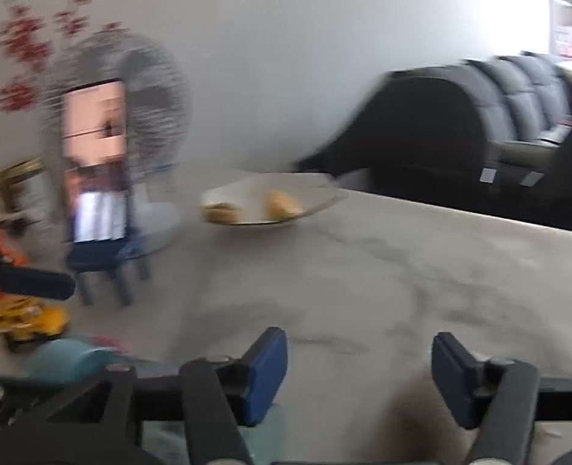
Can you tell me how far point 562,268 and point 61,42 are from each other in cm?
73.5

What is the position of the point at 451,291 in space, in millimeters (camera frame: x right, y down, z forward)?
(141, 51, 366)

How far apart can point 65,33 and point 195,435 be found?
0.718 metres

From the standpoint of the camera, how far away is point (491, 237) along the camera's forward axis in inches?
17.42

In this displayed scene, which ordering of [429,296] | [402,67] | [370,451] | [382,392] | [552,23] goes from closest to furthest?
1. [370,451]
2. [382,392]
3. [429,296]
4. [402,67]
5. [552,23]

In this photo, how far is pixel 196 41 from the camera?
0.911m

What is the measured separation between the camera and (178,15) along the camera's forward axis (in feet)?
2.812

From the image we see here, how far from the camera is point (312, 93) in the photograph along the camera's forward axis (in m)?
1.232

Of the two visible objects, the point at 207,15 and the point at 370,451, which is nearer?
the point at 370,451

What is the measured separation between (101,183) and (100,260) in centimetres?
7.3

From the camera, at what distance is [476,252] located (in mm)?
420

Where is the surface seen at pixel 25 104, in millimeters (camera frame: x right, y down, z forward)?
(-397, -186, 573)

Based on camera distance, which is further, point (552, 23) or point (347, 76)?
point (552, 23)

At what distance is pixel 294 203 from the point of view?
566 mm

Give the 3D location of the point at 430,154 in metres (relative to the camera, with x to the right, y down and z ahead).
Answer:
(0.365, -0.200, 1.094)

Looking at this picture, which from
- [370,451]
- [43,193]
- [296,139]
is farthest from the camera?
[296,139]

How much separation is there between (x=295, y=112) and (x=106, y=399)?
1174mm

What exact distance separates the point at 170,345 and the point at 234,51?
2.674 feet

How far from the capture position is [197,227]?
578mm

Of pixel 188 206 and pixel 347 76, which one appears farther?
pixel 347 76

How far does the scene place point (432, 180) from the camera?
1.092 meters

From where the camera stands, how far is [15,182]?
62.0 centimetres

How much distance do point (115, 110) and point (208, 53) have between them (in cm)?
61.5
